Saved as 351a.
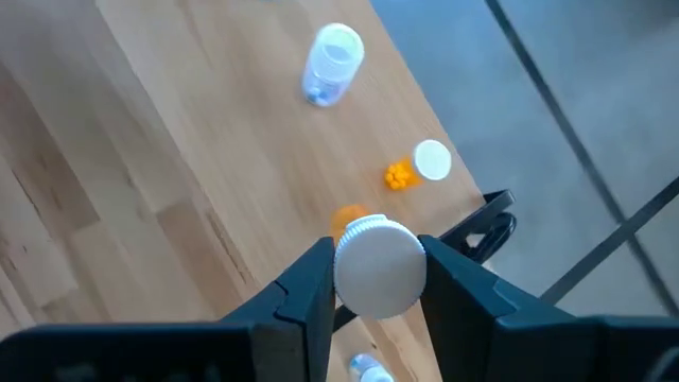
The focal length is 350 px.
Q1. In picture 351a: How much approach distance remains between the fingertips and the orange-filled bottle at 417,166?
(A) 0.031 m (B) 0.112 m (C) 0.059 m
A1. (B) 0.112 m

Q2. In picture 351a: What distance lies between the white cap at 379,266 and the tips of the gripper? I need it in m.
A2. 0.016 m

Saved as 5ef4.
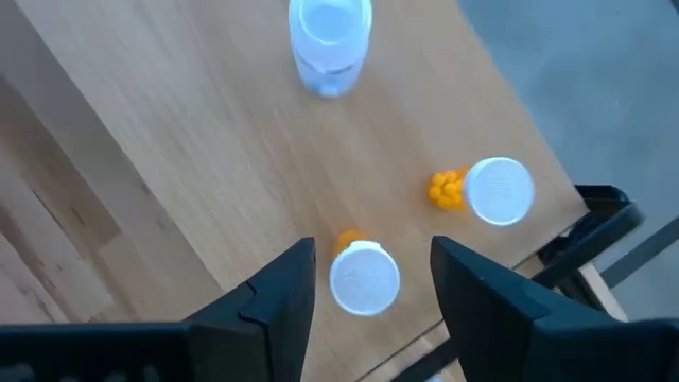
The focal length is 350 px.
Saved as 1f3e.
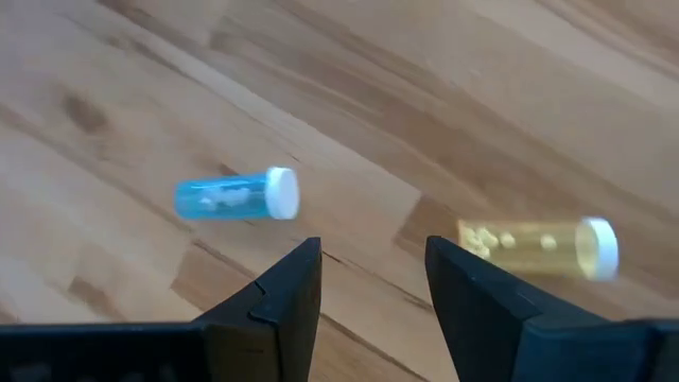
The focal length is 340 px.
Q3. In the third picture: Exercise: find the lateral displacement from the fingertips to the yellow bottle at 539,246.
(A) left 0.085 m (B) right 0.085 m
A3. (B) right 0.085 m

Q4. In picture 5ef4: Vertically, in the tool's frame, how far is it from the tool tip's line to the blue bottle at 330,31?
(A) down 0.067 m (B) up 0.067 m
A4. (B) up 0.067 m

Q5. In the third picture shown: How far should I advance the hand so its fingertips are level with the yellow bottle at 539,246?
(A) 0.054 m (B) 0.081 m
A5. (A) 0.054 m

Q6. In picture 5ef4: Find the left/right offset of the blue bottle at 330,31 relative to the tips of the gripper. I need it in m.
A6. left 0.017 m

